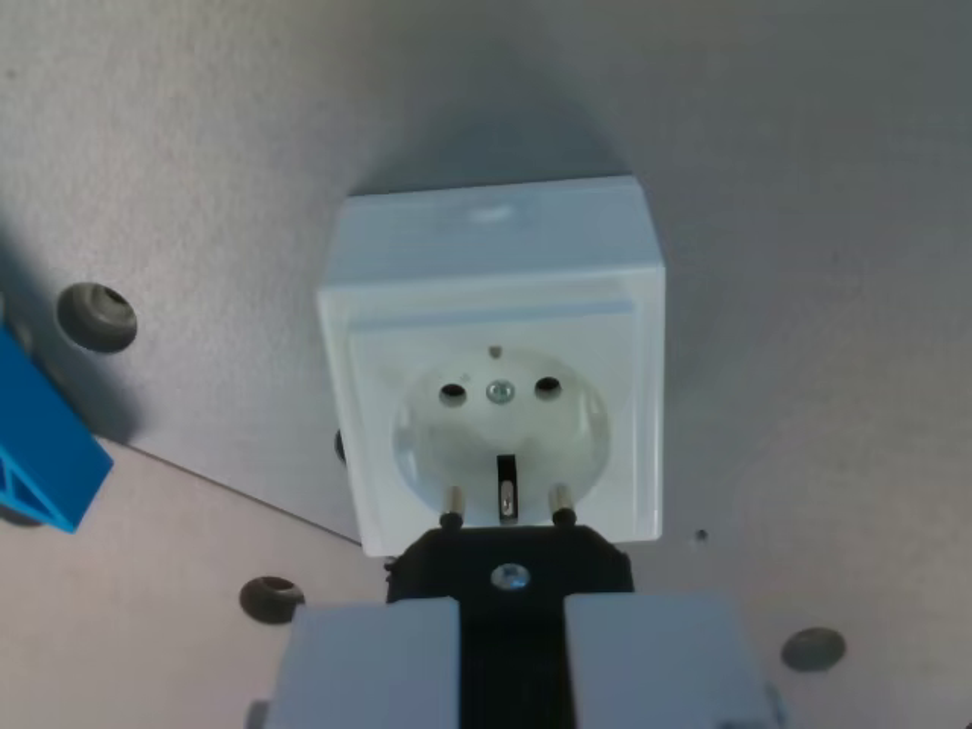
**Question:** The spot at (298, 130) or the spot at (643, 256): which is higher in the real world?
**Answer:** spot at (643, 256)

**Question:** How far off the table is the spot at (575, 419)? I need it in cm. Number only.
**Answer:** 3.5

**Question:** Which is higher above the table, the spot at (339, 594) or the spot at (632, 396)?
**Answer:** spot at (632, 396)

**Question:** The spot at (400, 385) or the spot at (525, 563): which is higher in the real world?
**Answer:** spot at (525, 563)

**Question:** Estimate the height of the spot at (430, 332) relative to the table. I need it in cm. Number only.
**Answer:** 4.7

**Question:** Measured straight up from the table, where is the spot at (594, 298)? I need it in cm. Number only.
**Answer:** 4.5

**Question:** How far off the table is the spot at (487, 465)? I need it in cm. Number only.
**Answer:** 3.4

